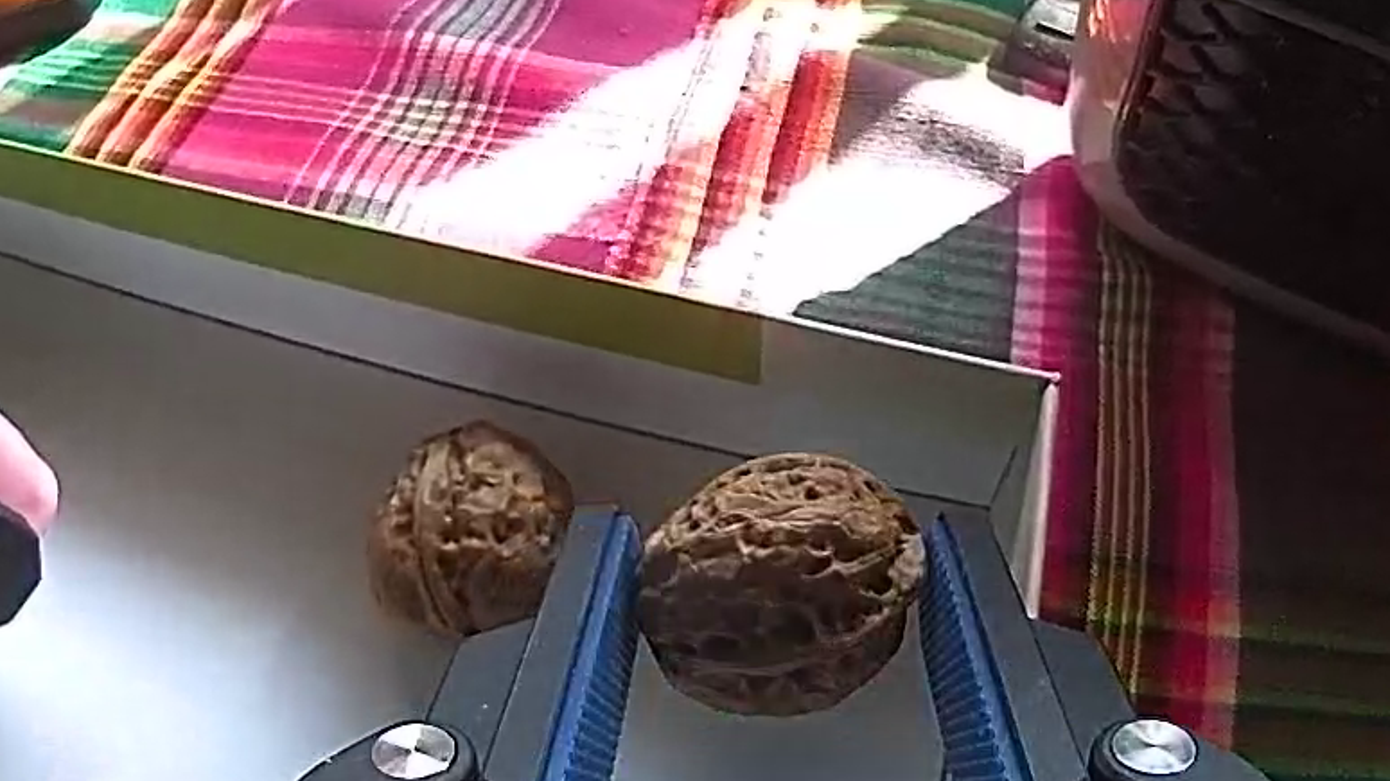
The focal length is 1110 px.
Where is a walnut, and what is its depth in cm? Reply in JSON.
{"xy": [780, 584], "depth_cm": 10.6}
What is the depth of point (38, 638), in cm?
13.6
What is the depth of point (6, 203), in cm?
16.7
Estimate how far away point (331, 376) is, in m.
0.168
